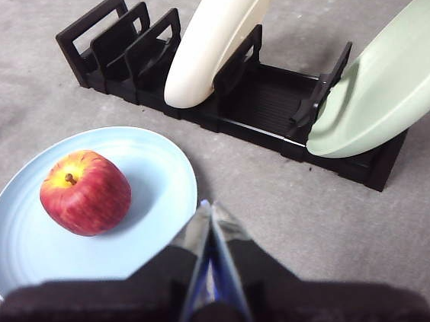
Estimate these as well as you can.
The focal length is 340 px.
[request] open gripper how much for the apple at <84, 191> in cm? Round it. Answer in JSON.
[reply] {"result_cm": 7}
[request] What's nearer the camera in this picture, the plate at <155, 186> or the apple at <84, 191>? Answer in JSON.
[reply] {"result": "apple"}
[request] Distance between the plate at <155, 186> and the apple at <84, 191> please
Give it in cm. Round it. Answer in JSON.
[reply] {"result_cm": 9}
